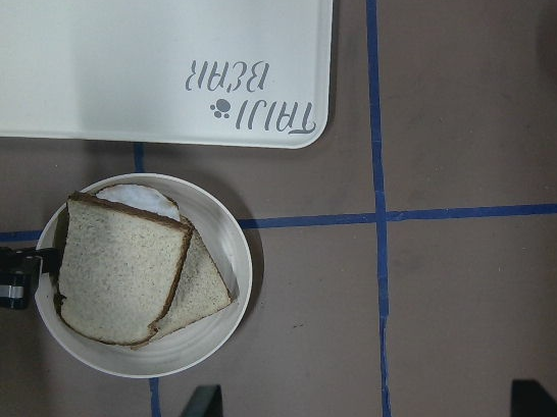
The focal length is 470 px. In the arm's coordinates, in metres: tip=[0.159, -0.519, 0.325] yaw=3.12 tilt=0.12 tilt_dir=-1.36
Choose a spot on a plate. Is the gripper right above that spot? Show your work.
Plate: pixel (180, 350)
Where the gripper would land: (350, 280)
Error right in the picture ≈ -0.173 m
Error up in the picture ≈ -0.066 m
Picture right, in the arm's axes = (cos(yaw), sin(yaw)) = (cos(3.12), sin(3.12)) = (-1.000, 0.022)
Picture up, in the arm's axes = (-sin(yaw), cos(yaw)) = (-0.022, -1.000)
Move = error right · picture right + error up · picture up = -0.173 · (-1.000, 0.022) + (-0.066) · (-0.022, -1.000) = (0.174, 0.062) m
Goal = tip + move = (0.159, -0.519) + (0.174, 0.062) = (0.333, -0.457) m
Length of the move = √(0.174² + 0.062²) = 0.185 m
Lined up (within 0.02 m)? 0.185 ≥ 0.02, so no
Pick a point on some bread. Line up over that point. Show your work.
Bread: pixel (125, 252)
Where the gripper would land: (350, 280)
Error right in the picture ≈ -0.210 m
Error up in the picture ≈ 0.035 m
Picture right, in the arm's axes = (cos(yaw), sin(yaw)) = (cos(3.12), sin(3.12)) = (-1.000, 0.022)
Picture up, in the arm's axes = (-sin(yaw), cos(yaw)) = (-0.022, -1.000)
Move = error right · picture right + error up · picture up = -0.210 · (-1.000, 0.022) + 0.035 · (-0.022, -1.000) = (0.209, -0.040) m
Goal = tip + move = (0.159, -0.519) + (0.209, -0.040) = (0.368, -0.559) m
Length of the move = √(0.209² + (-0.040)²) = 0.213 m
Lined up before moving (within 0.02 m)? 0.213 ≥ 0.02, so no
